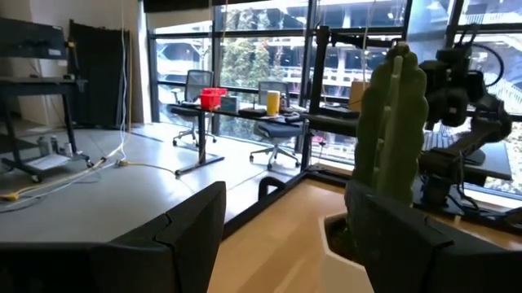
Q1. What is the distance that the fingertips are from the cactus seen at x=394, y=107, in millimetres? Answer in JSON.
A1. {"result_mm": 209}

